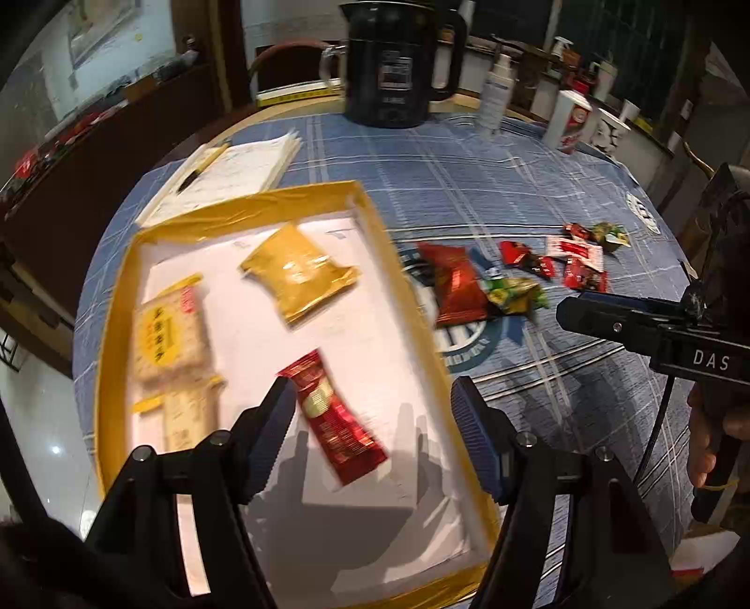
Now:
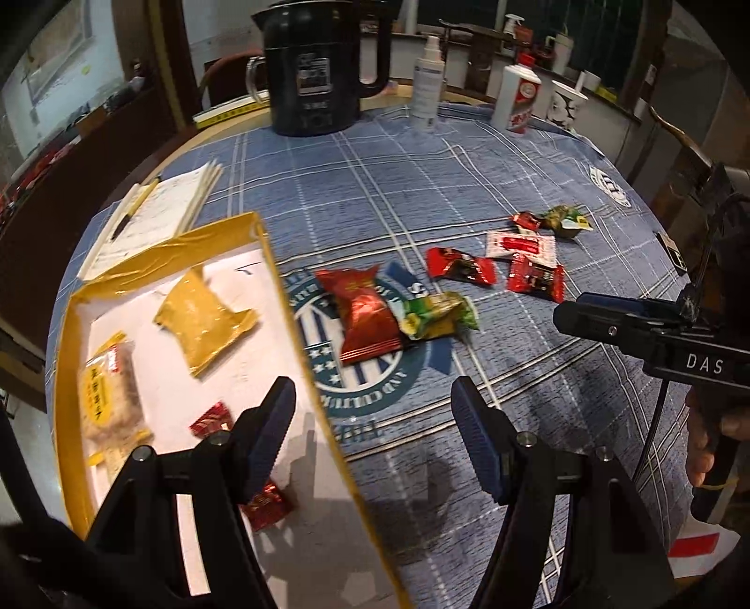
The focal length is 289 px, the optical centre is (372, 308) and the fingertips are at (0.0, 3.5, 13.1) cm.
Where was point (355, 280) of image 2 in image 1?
[452, 254]
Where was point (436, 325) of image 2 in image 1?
[516, 302]
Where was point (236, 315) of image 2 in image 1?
[338, 270]
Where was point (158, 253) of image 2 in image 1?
[245, 204]
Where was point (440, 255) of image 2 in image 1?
[512, 247]
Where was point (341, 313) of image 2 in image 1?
[439, 280]
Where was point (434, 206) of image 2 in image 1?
[502, 207]
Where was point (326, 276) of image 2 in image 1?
[428, 247]
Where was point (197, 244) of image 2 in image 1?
[289, 202]
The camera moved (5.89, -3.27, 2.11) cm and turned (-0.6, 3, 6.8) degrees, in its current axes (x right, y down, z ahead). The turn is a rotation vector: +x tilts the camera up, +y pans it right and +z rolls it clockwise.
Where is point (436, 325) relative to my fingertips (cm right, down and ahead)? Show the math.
In image 1: (516, 302)
Lens distortion: too large to triangulate
Depth ≈ 19.8 cm
Right of the camera = (x − centre x) × depth ÷ focal length = (436 − 372) × 19.8 ÷ 289 = 4.4 cm
Down from the camera = (y − centre y) × depth ÷ focal length = (325 − 308) × 19.8 ÷ 289 = 1.2 cm
Offset = (right, down, depth) − fingertips = (4.4, 1.2, 19.8) − (0.0, 3.5, 13.1) = (4.4, -2.3, 6.7) cm
Between the fingers? no
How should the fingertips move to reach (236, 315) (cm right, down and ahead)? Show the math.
In image 1: (338, 270)
Lens distortion: too large to triangulate
Depth ≈ 19.3 cm
Right of the camera ≈ -9.9 cm
Down from the camera ≈ 0.5 cm
Offset = (right, down, depth) − fingertips = (-9.9, 0.5, 19.3) − (0.0, 3.5, 13.1) = (-9.9, -3.0, 6.2) cm
Between the fingers? no
